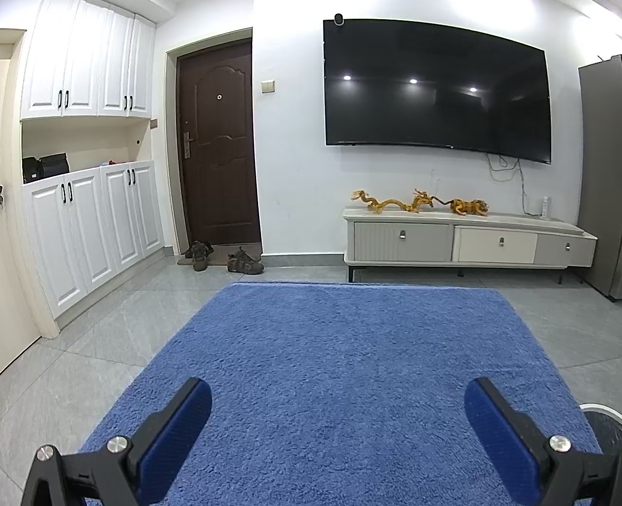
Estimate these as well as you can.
Q1. how far away is pixel (x=135, y=226) from the fluffy blue cloth at pixel (x=342, y=378)
A1. Roughly 95.1 inches.

Q2. how far away is pixel (x=358, y=65) from pixel (x=470, y=222)
A2. Roughly 45.8 inches.

Q3. how far away is pixel (x=213, y=487) from pixel (x=549, y=281)
A3. Roughly 89.6 inches.

Q4. how far away is pixel (x=220, y=319) from pixel (x=295, y=374)
A4. Roughly 8.0 inches.

Q5. Distance from camera to pixel (x=549, y=281) minus distance to pixel (x=295, y=374): what is it?
A5. Around 50.1 inches deeper.

Q6. At what distance from the camera does the fluffy blue cloth at pixel (x=342, y=378) appear?
A6. Estimated at 14.0 inches.

Q7. If I'm looking through this camera, how far away is pixel (x=470, y=222)?
A7. 62.2 inches.

